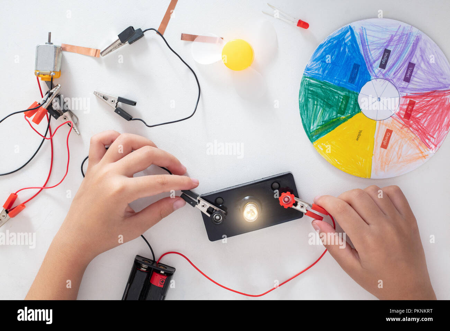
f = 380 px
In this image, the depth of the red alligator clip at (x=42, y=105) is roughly 30 centimetres.
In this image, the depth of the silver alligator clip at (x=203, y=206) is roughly 28 centimetres.
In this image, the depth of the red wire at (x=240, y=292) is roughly 31 centimetres.
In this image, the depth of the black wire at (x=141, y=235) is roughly 31 centimetres.
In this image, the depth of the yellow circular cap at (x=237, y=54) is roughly 29 centimetres.
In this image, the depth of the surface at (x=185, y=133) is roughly 31 centimetres.
